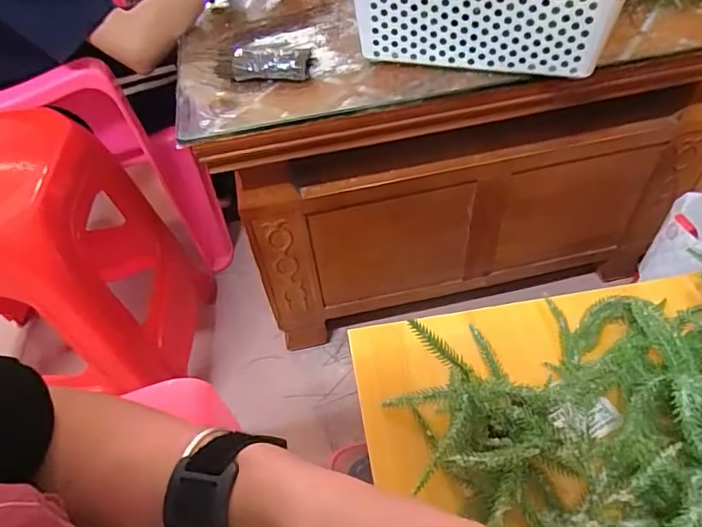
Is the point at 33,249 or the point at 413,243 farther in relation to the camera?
the point at 413,243

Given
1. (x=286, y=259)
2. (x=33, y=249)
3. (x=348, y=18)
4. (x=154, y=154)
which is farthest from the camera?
(x=154, y=154)

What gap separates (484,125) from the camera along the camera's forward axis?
67.7cm

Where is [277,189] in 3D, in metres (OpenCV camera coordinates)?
(-0.099, -0.099, 0.699)

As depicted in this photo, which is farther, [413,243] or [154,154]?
[154,154]

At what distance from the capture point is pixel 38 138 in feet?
2.36

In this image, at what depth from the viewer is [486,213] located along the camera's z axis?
79.4 centimetres

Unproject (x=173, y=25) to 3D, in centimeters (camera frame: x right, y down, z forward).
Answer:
(-29.2, -39.1, 85.2)

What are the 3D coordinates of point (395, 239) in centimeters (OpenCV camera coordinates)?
(7.0, -3.7, 81.1)

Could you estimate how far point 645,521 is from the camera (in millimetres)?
317

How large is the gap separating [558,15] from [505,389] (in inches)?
16.23

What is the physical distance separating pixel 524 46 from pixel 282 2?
0.39 metres

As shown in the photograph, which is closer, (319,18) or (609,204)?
(319,18)

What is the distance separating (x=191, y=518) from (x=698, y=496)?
10.57 inches

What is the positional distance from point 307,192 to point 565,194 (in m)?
0.41

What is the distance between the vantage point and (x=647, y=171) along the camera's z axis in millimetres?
816

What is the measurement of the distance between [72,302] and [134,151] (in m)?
0.37

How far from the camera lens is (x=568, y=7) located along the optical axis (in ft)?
1.73

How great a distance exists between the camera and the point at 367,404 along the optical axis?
15.84 inches

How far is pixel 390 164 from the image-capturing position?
2.350 ft

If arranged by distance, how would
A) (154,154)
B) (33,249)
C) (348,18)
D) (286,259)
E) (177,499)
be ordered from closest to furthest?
(177,499), (33,249), (348,18), (286,259), (154,154)

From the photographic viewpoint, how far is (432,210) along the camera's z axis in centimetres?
77.5

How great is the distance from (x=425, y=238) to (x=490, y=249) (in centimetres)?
12.3
